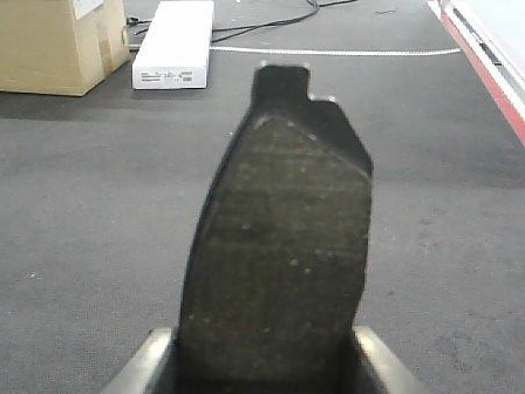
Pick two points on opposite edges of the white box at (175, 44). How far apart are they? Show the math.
True size ≈ 13.6 cm
Edges: (142, 44), (209, 44)
Size in the image = 209 − 142 = 67 px
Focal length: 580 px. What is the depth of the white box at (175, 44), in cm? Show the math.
Depth = focal length × true size / size in the image = 580 × 13.6 / 67 = 117.7 cm
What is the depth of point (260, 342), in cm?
11.8
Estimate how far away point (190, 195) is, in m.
0.756
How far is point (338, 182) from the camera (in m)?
0.113
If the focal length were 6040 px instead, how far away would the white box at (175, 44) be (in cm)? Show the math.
Depth = focal length × true size / size in the image = 6040 × 13.6 / 67 = 1226.0 cm
